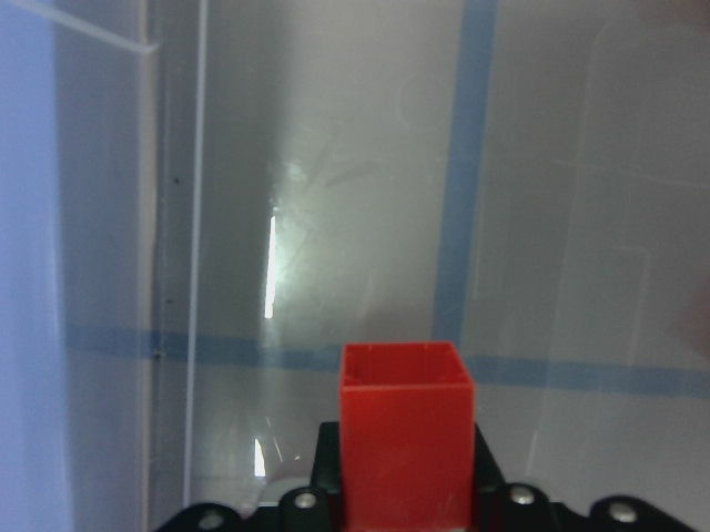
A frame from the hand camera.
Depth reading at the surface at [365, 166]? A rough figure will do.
180 millimetres

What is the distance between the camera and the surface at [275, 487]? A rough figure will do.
199 millimetres

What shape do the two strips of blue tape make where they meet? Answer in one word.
Cross

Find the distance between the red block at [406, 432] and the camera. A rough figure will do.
126 millimetres

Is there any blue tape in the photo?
Yes, there is blue tape on the surface.

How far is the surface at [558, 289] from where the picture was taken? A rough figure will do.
185 millimetres

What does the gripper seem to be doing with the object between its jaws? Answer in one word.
Holding

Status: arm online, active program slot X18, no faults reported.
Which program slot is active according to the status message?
Slot X18

